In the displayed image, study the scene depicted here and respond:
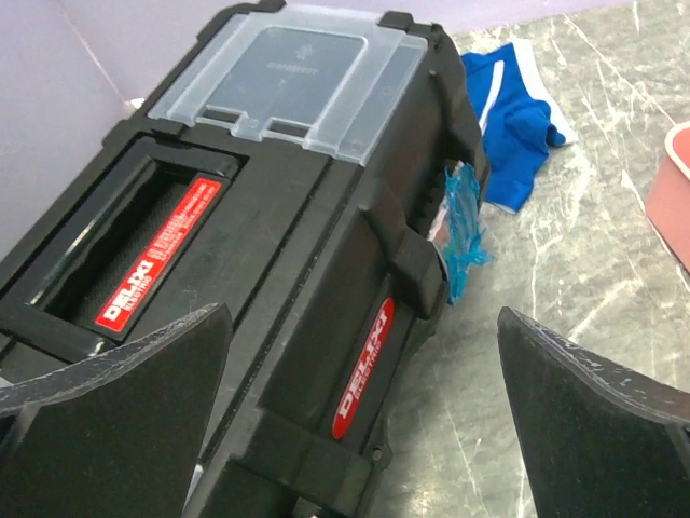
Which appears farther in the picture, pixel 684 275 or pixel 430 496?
pixel 684 275

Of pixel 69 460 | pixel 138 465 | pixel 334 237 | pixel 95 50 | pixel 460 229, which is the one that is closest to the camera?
pixel 69 460

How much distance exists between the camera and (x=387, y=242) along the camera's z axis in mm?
236

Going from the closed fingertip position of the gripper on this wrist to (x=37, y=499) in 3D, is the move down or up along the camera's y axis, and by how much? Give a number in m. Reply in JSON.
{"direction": "down", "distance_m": 0.017}

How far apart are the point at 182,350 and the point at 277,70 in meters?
0.213

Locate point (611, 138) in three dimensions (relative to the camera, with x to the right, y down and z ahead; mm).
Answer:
(281, -127, 467)

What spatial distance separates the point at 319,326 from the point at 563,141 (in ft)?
1.246

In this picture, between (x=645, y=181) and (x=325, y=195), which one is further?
(x=645, y=181)

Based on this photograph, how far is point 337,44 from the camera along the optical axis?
0.284 m

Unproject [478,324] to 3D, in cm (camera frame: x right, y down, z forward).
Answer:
(11.5, 5.6, 39.2)

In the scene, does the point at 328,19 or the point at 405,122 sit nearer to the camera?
the point at 405,122

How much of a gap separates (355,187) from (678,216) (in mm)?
302

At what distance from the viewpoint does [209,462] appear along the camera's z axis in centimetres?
17.1

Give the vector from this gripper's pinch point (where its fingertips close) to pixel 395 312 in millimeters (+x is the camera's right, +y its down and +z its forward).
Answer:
(24, 13, 120)

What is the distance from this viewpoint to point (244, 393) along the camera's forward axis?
0.601 feet

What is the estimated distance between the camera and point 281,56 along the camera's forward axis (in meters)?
0.289

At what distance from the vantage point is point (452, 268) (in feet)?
0.974

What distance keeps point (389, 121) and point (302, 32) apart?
0.101 m

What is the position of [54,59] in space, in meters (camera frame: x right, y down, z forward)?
(-0.306, -0.211, 0.515)

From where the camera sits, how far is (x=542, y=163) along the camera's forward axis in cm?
44.7

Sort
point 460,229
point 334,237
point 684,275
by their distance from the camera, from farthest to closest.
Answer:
point 684,275, point 460,229, point 334,237

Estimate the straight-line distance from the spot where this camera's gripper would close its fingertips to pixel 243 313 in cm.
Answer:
7.1

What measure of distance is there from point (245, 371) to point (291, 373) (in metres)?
0.020

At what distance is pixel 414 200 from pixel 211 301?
129mm

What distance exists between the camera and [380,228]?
0.229m

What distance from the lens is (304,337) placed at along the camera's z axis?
0.199m

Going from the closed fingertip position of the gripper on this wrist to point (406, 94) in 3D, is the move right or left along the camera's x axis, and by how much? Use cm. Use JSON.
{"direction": "right", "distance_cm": 2.9}
